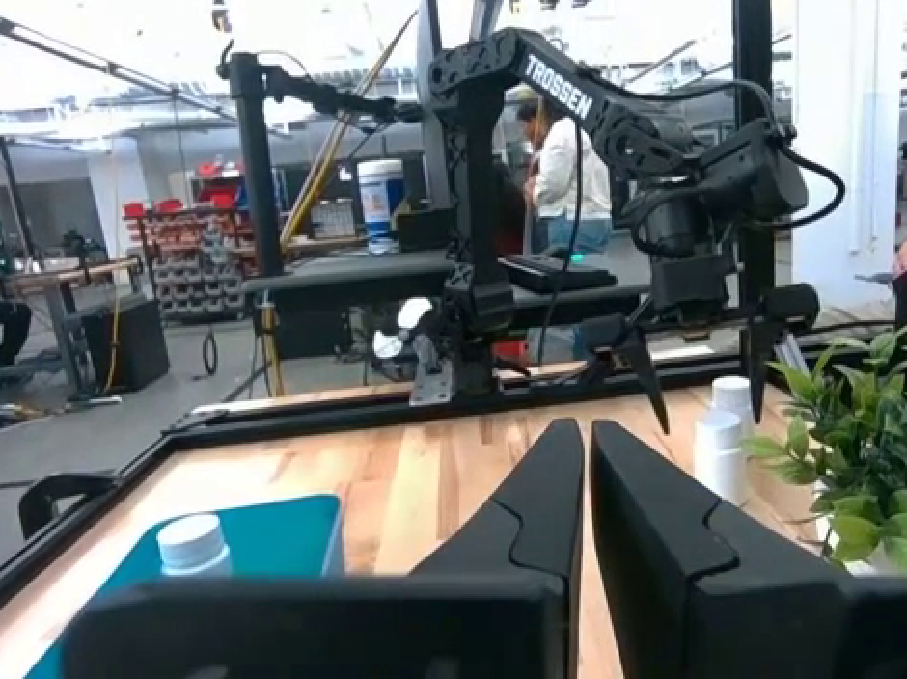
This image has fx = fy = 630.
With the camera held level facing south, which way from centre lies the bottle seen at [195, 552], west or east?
east
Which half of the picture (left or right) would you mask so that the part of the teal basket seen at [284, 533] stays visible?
right
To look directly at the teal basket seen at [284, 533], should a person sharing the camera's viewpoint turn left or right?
left
